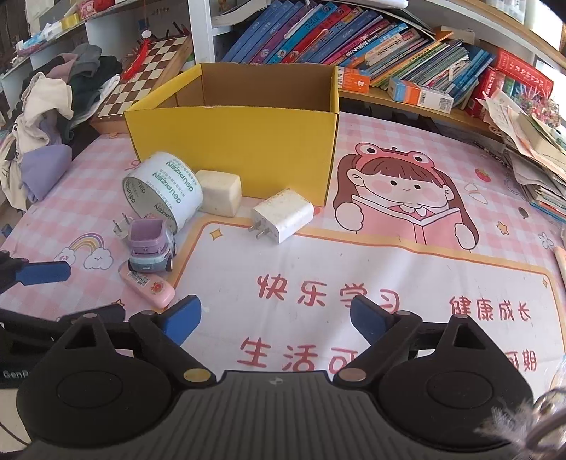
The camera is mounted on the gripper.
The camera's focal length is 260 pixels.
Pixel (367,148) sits 40 cm from the camera.
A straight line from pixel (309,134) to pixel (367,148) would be 21 cm long.
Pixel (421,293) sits 23 cm from the camera.
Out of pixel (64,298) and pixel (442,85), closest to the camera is pixel (64,298).
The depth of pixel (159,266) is 22 cm.
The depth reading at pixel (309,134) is 24 cm.
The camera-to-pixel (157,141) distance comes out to 27 cm.
